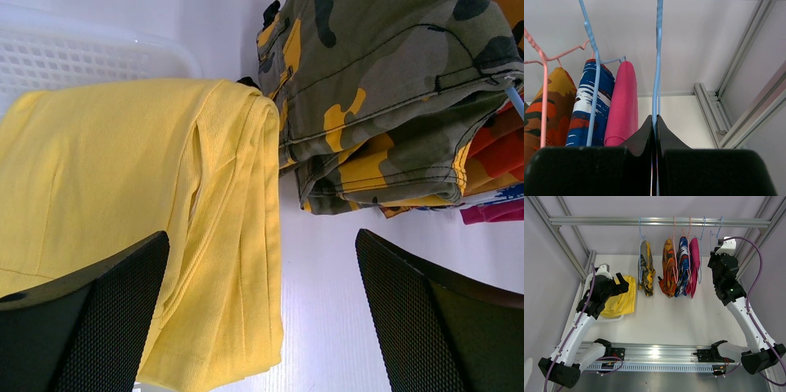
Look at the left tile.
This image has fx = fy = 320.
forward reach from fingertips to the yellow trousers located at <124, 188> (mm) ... 89
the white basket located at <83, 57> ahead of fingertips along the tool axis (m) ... 0.198
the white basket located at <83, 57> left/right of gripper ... left
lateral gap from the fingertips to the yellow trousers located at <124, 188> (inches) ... 4.4 to the left
